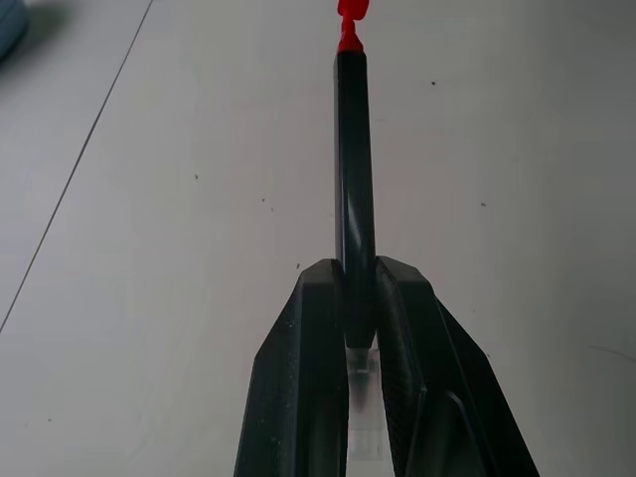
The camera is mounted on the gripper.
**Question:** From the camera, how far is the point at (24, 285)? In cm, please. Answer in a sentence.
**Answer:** In camera coordinates, the point at (24, 285) has a depth of 19.1 cm.

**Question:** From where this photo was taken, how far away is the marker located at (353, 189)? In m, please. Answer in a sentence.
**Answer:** Seen from the camera, the marker located at (353, 189) lies at a depth of 0.097 m.

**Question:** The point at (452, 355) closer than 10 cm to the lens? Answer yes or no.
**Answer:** yes

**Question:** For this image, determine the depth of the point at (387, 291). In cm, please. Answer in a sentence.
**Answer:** The point at (387, 291) sits 7.9 cm from the camera.

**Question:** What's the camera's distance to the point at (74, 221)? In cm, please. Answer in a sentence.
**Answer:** The range from the camera to the point at (74, 221) is 20.7 cm.

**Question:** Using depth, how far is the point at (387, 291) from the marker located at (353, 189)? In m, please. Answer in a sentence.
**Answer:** From the point at (387, 291) to the marker located at (353, 189) it is 0.029 m.

